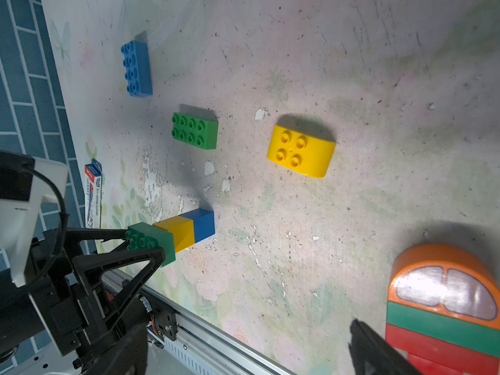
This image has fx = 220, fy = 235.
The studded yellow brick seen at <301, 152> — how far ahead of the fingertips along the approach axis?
roughly 138 millimeters
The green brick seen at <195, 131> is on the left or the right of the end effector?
left
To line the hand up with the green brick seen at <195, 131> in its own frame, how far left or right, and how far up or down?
62 millimeters left, 40 millimeters up
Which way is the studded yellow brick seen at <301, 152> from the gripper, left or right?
right
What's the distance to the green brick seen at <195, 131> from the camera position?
roughly 277 millimeters
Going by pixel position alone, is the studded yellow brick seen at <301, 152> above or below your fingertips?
above
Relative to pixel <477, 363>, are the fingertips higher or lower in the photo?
higher
